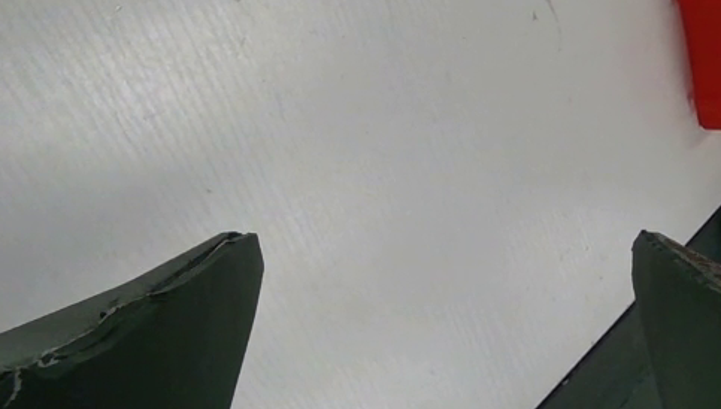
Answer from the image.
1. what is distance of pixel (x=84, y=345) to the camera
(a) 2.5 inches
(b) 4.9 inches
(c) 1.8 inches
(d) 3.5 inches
(d) 3.5 inches
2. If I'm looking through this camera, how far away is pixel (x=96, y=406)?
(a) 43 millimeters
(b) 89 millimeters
(b) 89 millimeters
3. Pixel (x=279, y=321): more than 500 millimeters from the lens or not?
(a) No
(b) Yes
(a) No
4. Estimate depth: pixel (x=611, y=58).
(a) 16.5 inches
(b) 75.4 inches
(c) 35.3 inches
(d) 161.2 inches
(a) 16.5 inches
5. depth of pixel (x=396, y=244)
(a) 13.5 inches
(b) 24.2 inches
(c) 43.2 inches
(a) 13.5 inches
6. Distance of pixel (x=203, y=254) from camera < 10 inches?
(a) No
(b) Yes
(b) Yes
